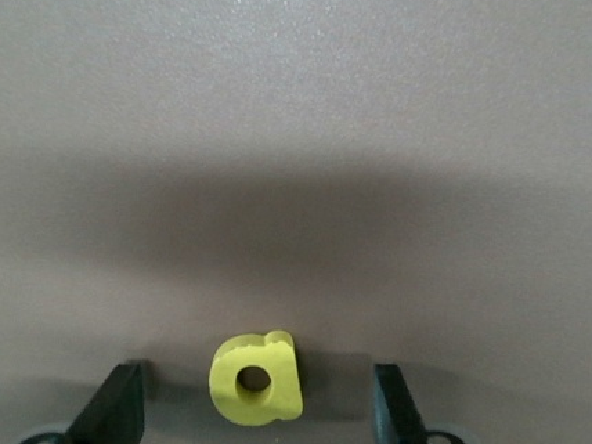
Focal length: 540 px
Q: How far is point (x=107, y=241) to point (x=14, y=187)? Measure in inches. Format: JSON
A: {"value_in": 1.1}
Q: Find the distance between point (x=295, y=192) and point (x=61, y=329). Measure in inches. Format: JSON
A: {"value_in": 3.0}
Q: Report the point-to-point distance between point (x=504, y=177) and point (x=291, y=180). Measure in inches. Format: JSON
A: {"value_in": 2.3}
